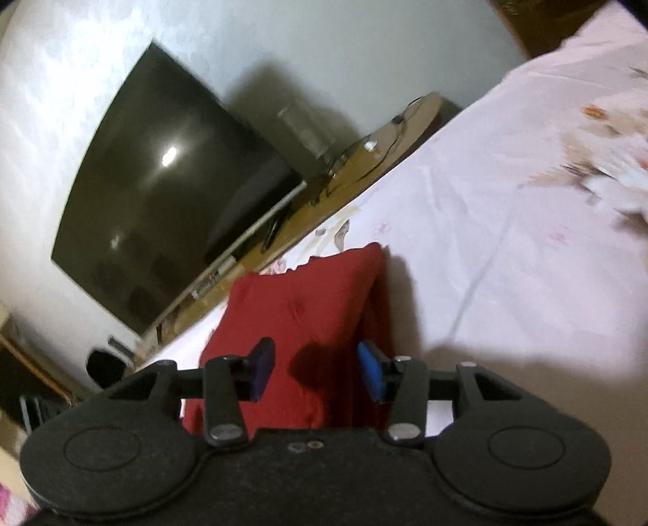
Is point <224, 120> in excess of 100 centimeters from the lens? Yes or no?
No
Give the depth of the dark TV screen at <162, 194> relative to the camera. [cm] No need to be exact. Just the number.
90
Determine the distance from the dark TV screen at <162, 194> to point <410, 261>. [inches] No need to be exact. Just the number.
36
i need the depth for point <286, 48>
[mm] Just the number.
822
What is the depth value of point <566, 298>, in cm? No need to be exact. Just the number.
13
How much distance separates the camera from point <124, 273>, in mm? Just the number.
1111
